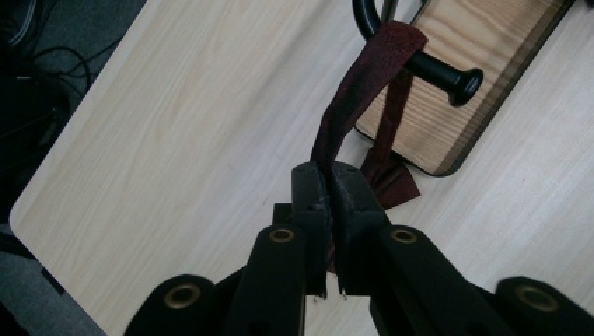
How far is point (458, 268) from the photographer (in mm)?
262

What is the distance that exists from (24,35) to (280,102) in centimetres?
146.8

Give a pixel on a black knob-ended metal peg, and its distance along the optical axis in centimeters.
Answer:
(449, 77), 8.0 centimeters

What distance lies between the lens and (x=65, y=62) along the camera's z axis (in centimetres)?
115.9

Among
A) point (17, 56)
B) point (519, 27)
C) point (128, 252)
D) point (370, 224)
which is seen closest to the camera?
point (370, 224)

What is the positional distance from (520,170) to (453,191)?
0.187 feet

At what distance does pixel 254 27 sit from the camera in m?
0.32

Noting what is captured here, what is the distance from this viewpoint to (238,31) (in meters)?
0.32

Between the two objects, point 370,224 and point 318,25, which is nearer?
point 370,224

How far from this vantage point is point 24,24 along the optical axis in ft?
3.93

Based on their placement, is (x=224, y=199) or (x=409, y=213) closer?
(x=409, y=213)

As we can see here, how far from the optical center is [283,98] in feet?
1.00

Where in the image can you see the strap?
[364, 84]

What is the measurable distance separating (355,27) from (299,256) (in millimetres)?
284

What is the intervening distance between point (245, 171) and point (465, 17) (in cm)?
24.6

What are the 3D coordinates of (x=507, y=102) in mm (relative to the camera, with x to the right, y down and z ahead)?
(184, -57, 263)

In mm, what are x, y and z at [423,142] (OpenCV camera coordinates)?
(111, -23, 266)

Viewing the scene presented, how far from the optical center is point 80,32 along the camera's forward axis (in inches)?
45.33

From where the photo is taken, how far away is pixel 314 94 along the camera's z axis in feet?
0.98
